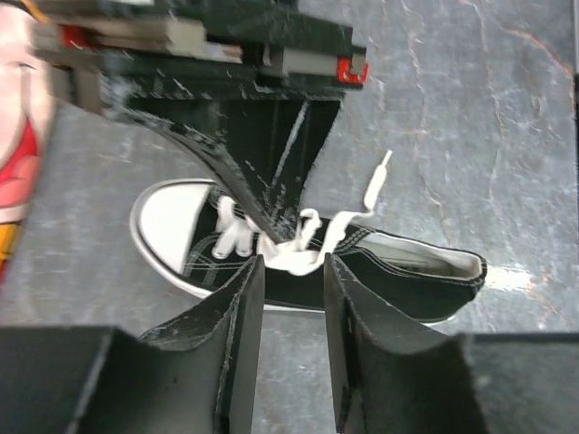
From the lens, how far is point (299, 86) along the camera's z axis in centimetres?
12.8

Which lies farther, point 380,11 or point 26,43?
point 380,11

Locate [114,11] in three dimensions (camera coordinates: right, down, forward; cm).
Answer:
(-4.1, -4.8, 8.6)

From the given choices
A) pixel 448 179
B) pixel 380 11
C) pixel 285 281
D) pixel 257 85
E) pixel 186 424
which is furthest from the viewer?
pixel 380 11

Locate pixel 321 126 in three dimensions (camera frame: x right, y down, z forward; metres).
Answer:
(0.014, -0.041, 0.164)

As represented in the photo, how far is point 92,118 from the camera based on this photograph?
351mm

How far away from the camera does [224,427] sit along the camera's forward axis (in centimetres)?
7.5

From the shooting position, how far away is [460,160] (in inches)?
12.60

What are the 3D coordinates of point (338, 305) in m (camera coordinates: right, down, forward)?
(0.014, 0.025, 0.104)

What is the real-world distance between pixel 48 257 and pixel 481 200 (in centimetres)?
37.3

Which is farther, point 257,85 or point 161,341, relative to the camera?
point 257,85

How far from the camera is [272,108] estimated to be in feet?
0.497

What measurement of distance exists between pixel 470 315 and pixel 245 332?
9.59 inches

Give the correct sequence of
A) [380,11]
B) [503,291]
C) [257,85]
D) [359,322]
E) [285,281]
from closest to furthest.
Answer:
1. [359,322]
2. [257,85]
3. [285,281]
4. [503,291]
5. [380,11]

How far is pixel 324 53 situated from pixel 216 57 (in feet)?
0.130

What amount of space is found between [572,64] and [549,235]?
179 mm

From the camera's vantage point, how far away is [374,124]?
1.098 ft

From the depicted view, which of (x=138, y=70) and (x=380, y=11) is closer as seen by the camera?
(x=138, y=70)

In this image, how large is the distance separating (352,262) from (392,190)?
0.091m

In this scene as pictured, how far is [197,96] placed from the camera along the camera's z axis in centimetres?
10.7

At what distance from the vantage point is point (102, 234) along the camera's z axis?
0.316 meters

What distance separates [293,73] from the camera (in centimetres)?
12.0

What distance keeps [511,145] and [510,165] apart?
20mm
